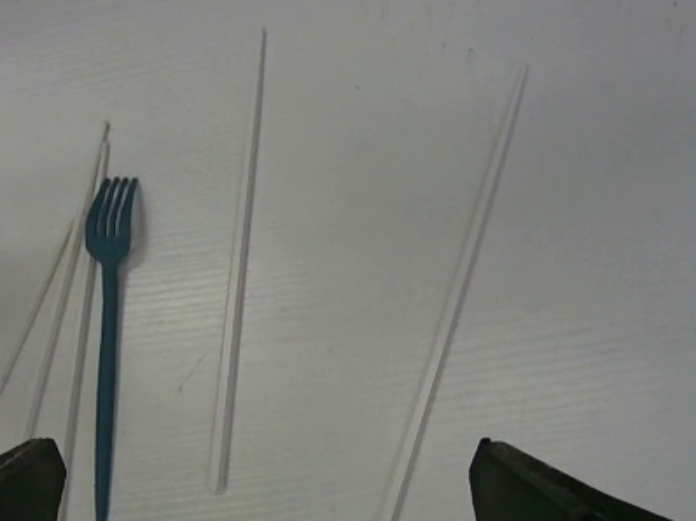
Where would the blue fork at pixel (x=111, y=214) land, bottom or top, once the image is given a quarter-turn clockwise? Answer: top
If the robot grabbed at the view's centre and missed the blue fork at pixel (x=111, y=214), which way should the next attempt move, right or left? Answer: left
